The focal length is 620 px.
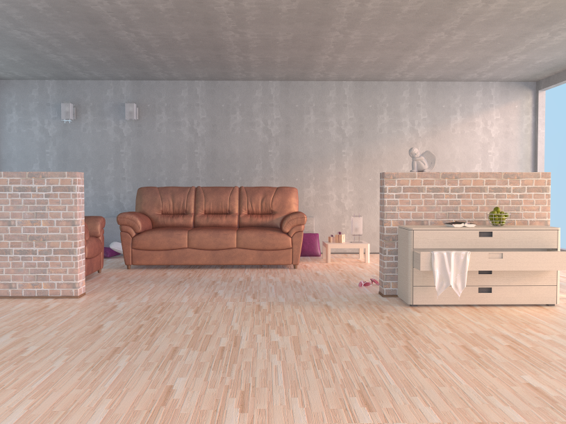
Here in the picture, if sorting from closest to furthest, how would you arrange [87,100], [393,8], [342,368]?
[342,368] → [393,8] → [87,100]

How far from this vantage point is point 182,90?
873 centimetres

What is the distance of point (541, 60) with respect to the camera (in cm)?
744

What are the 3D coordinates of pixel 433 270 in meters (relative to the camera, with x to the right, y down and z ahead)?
(1.10, 0.43, 4.52)

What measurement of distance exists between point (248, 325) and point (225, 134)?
507cm

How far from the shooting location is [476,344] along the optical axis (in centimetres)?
359

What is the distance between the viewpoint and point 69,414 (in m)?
2.45

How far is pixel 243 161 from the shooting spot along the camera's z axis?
8.78m

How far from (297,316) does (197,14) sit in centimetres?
286

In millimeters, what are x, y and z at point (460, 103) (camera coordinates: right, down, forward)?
(2536, -1562, 8848)

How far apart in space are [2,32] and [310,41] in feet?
10.2

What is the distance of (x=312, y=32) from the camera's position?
20.0 ft

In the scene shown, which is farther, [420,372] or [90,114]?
[90,114]

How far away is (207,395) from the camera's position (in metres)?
2.68

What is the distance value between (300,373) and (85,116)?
672cm

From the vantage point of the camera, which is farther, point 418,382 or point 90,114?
point 90,114

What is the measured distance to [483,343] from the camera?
3611 mm

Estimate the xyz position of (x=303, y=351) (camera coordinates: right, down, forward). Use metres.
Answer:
(0.11, 0.78, 3.43)

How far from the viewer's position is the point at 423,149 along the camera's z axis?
8.85m

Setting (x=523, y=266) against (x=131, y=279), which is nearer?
(x=523, y=266)

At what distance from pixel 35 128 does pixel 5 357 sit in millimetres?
6090

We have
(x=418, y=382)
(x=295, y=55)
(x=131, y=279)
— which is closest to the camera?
(x=418, y=382)

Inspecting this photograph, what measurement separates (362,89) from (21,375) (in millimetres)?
6789
